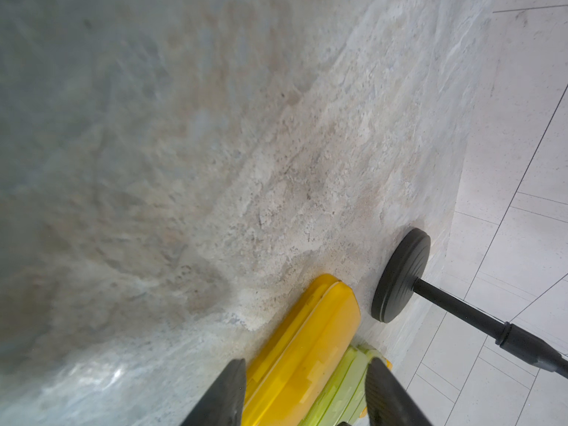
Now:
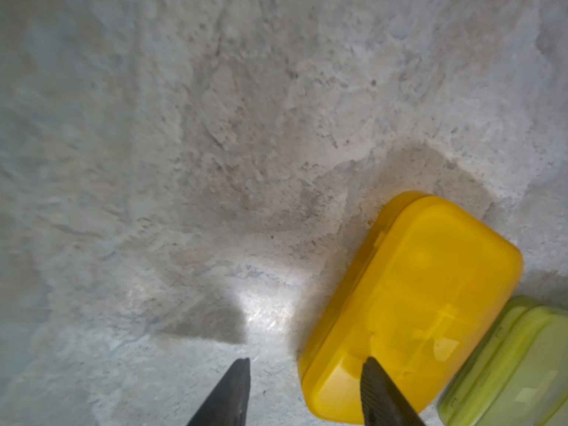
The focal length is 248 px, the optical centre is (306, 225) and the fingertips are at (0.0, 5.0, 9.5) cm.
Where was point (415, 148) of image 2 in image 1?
[334, 250]
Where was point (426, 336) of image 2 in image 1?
[318, 366]
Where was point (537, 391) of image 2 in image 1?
[342, 402]
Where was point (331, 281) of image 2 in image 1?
[271, 328]
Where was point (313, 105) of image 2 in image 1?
[309, 215]
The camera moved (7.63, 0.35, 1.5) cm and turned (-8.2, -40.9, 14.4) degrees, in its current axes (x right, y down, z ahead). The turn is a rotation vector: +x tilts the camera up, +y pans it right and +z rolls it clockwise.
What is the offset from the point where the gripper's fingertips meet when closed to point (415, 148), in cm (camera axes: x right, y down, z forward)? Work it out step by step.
Match in image 1: (334, 250)
Lens distortion: small
With the camera's turn undone = (334, 250) rotated by (8.2, 40.9, -14.4) degrees = (576, 174)
Shift in x = 576 - 415 = 161 px
Pixels from centre = 576 - 306 = 270 px
Depth = (focal length * move right - pixels from centre * move ahead) / shift = (248 * 7.63 - 270 * 1.5) / 161 = (1892.24 - 405) / 161 = 1487.24 / 161 = 9.2 cm
Right of the camera: about 4.1 cm
Down from the camera: about -2.7 cm
Offset = (right, down, depth) - fingertips = (4.1, -2.7, 9.2) - (0.0, 5.0, 9.5) = (4.1, -7.7, -0.3) cm
Between the fingers? no
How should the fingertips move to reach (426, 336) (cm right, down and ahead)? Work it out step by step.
Match in image 1: (318, 366)
Lens distortion: small
With the camera's turn undone = (318, 366) rotated by (8.2, 40.9, -14.4) degrees = (581, 333)
Shift in x = 581 - 426 = 155 px
Pixels from centre = 581 - 306 = 275 px
Depth = (focal length * move right - pixels from centre * move ahead) / shift = (248 * 7.63 - 275 * 1.5) / 155 = (1892.24 - 412.5) / 155 = 1479.74 / 155 = 9.5 cm
Right of the camera: about 4.6 cm
Down from the camera: about 4.0 cm
Offset = (right, down, depth) - fingertips = (4.6, 4.0, 9.5) - (0.0, 5.0, 9.5) = (4.6, -1.0, 0.0) cm
Between the fingers? maybe
